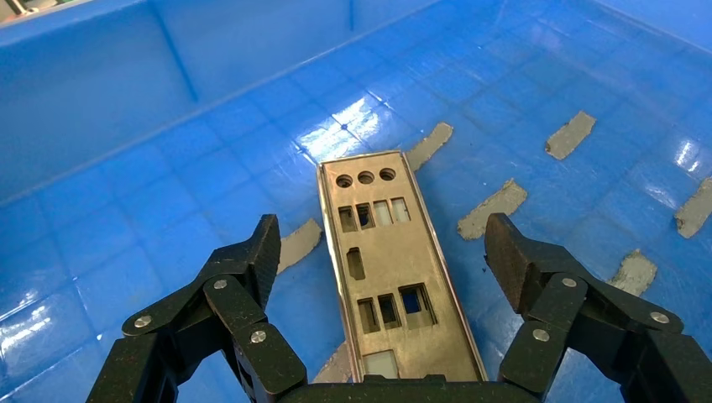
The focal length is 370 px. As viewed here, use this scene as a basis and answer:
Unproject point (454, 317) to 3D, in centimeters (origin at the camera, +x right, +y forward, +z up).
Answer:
(3.8, 14.3, -4.4)

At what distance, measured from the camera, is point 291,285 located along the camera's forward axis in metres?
0.165

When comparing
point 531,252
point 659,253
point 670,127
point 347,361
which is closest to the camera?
point 531,252

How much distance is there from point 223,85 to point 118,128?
2.53 inches

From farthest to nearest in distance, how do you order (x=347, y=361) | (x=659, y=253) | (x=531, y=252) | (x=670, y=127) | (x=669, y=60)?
(x=669, y=60)
(x=670, y=127)
(x=659, y=253)
(x=347, y=361)
(x=531, y=252)

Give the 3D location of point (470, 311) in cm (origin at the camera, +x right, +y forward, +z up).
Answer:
(5.0, 15.9, -4.6)

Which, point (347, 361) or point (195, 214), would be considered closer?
point (347, 361)

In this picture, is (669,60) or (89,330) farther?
(669,60)

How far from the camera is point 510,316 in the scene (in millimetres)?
158

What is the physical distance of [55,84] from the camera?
0.171 metres

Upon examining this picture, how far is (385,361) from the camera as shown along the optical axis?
0.443ft

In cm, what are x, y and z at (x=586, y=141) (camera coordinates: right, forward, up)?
(13.8, 21.7, 3.9)

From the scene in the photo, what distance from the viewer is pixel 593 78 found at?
0.823 feet

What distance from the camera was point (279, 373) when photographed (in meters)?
0.077

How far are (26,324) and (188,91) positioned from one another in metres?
0.139

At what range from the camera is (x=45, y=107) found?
0.570 ft

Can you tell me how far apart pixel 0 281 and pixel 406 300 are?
0.602 feet

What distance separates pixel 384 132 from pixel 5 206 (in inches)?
8.09

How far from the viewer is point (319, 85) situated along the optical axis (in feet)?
0.799

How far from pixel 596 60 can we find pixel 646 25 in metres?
0.062

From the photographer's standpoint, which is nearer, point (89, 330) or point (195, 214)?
point (89, 330)

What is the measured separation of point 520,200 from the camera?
19.3cm

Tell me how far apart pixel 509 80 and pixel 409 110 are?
7.8cm
